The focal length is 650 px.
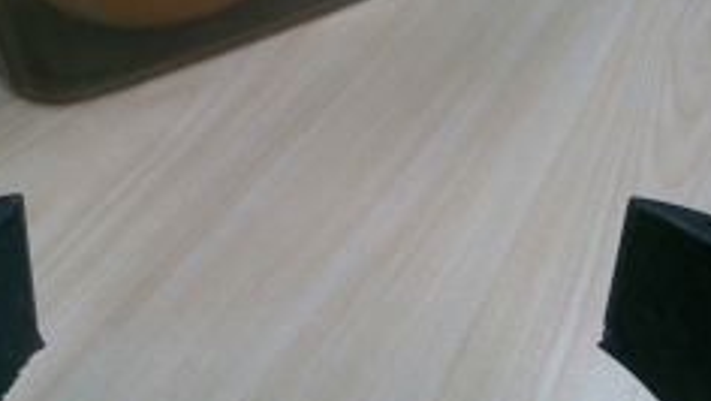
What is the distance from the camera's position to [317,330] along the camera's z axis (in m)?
0.186

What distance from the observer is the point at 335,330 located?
0.187 meters

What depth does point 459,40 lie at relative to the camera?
0.956ft

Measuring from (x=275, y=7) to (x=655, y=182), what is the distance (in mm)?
157

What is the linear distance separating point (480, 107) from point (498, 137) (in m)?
0.017

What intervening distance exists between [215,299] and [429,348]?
6.2 centimetres

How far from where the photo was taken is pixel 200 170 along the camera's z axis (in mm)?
221

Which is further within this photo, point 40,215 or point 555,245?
point 555,245

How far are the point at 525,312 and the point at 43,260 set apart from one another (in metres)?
0.144

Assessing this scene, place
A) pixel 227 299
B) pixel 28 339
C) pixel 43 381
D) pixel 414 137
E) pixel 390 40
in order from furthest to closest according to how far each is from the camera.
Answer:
pixel 390 40, pixel 414 137, pixel 227 299, pixel 43 381, pixel 28 339

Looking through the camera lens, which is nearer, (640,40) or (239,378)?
(239,378)

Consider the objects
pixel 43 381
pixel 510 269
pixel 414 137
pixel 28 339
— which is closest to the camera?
pixel 28 339

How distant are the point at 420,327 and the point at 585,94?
137 mm

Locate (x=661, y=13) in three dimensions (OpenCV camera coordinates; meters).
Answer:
(0.141, -0.088, 0.325)

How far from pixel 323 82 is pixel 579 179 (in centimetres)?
10.0

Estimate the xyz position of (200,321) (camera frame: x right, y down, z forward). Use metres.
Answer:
(-0.044, 0.034, 0.182)

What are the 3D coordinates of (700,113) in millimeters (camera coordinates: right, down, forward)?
(134, -35, 277)

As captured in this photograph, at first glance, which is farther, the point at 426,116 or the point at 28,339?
the point at 426,116

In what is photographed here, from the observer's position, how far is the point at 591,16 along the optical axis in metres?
0.317

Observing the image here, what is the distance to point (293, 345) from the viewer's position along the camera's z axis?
18.2 cm

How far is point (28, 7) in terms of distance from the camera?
200mm

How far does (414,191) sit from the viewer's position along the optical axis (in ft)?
0.745

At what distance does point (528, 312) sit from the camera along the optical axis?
0.201m
